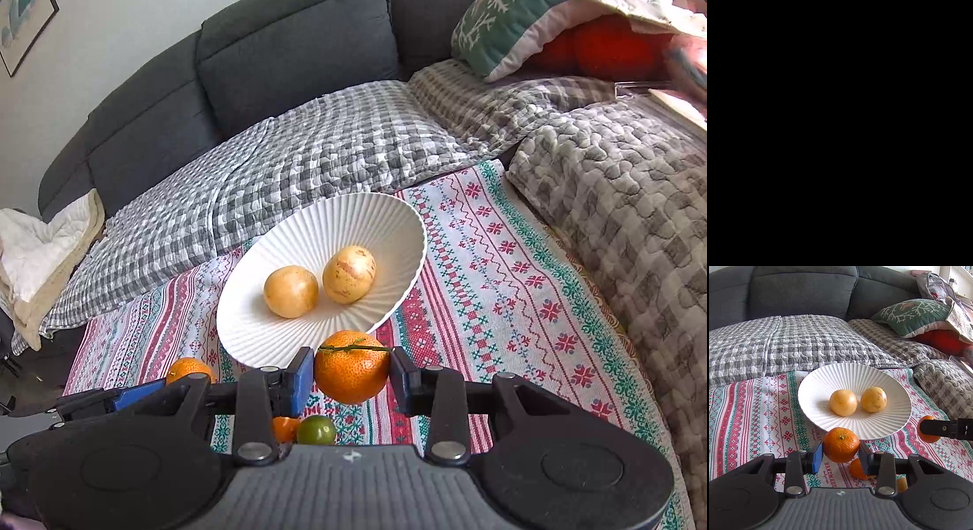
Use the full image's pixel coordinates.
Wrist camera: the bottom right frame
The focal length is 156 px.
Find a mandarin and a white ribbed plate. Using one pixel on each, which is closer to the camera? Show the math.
Mandarin: at (841, 445), depth ≈ 13.7 cm
White ribbed plate: at (824, 383), depth ≈ 31.7 cm
Depths: 13.7 < 31.7
Closer: mandarin
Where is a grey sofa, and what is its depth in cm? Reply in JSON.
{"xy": [803, 289], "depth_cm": 60.3}
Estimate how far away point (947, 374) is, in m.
0.35
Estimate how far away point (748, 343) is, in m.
0.34
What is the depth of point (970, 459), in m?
0.23
